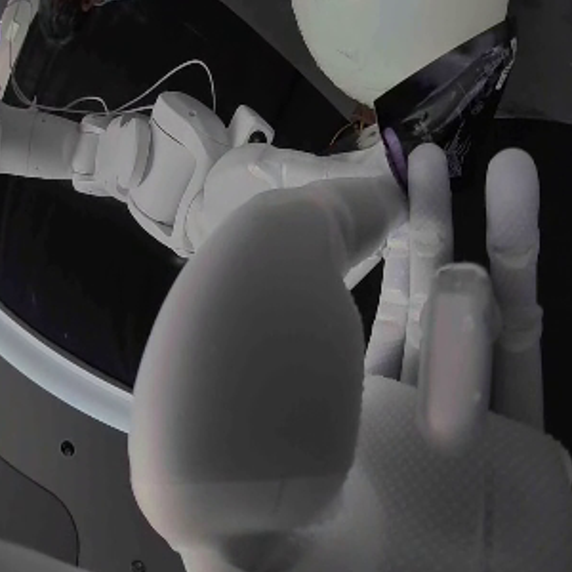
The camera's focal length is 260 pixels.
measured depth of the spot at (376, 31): 10.5 cm
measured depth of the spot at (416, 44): 9.9 cm
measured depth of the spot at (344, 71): 14.2 cm
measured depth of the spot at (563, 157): 15.3 cm
